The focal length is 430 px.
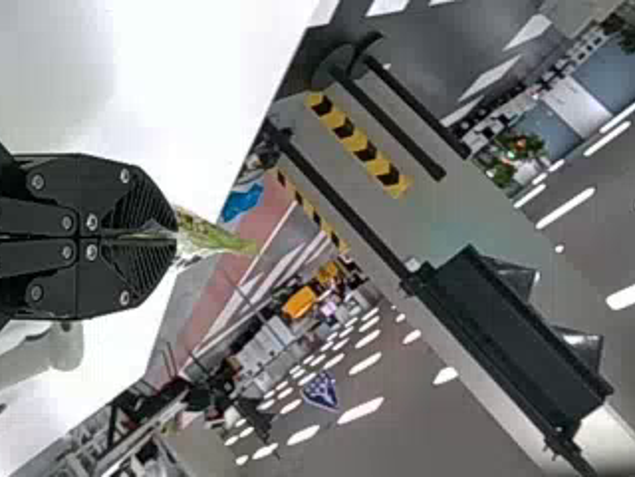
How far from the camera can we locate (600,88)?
1183.4 centimetres

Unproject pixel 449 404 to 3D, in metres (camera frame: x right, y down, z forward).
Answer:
(1.510, 1.903, 4.944)

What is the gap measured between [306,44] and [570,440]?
1.956 m

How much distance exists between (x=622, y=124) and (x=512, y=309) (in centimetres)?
1231.3

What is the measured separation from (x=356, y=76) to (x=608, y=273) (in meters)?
3.527

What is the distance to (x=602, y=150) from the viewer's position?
1014.3 cm

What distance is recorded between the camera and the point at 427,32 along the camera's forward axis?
3106 millimetres

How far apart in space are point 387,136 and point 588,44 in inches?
466.50

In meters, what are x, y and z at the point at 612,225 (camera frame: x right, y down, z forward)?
(3.781, -0.166, 5.532)

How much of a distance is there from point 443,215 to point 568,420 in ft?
3.975

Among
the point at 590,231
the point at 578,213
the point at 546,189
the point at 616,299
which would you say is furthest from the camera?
the point at 546,189

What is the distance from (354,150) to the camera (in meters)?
2.462

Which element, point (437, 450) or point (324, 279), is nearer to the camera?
point (437, 450)

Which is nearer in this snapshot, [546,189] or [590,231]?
[590,231]

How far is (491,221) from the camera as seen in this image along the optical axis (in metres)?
2.638

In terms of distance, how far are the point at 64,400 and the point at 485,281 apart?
4.600 feet

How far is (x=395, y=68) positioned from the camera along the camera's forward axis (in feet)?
10.633

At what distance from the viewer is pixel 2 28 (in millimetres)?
237

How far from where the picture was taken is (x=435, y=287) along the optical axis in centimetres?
166.2

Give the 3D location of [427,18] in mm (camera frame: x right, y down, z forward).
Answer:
(741, -1480, 2887)

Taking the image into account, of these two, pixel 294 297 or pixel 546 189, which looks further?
pixel 546 189

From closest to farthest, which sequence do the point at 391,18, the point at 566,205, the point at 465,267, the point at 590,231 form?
1. the point at 465,267
2. the point at 391,18
3. the point at 590,231
4. the point at 566,205

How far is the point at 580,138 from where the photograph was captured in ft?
41.024
